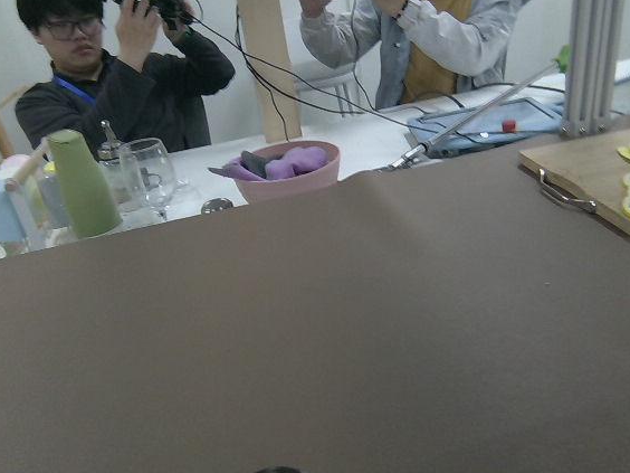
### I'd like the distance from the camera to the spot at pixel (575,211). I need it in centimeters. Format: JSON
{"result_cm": 56.4}

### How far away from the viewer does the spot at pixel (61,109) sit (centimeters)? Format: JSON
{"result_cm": 107.8}

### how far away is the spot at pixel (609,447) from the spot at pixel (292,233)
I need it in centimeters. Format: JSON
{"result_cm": 37.1}

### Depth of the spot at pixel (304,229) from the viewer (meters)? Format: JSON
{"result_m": 0.599}

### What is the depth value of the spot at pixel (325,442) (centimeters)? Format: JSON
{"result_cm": 36.6}

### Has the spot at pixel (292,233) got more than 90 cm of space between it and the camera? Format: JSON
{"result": false}

